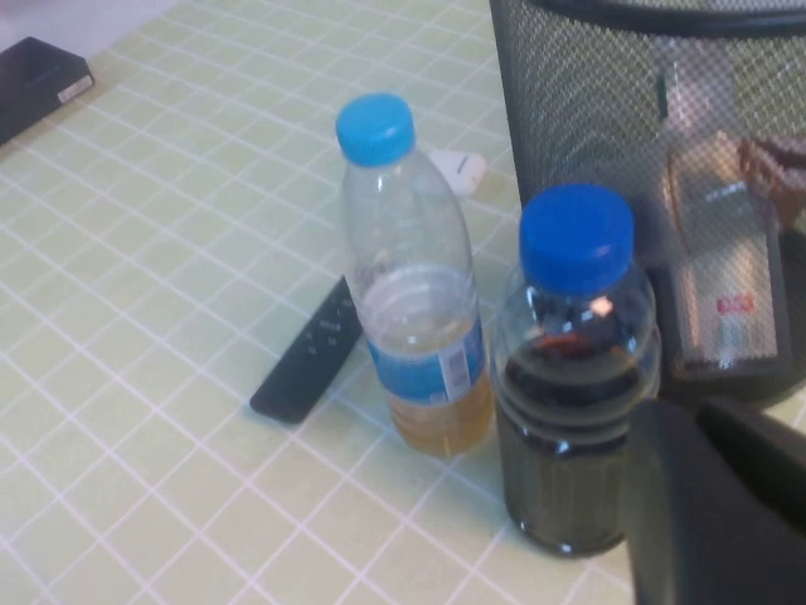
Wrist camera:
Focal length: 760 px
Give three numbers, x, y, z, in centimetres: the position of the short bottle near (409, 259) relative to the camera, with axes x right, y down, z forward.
(0.4, -2.7, 34.6)

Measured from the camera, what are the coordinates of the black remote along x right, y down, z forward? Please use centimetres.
(-5.9, 2.8, 53.0)

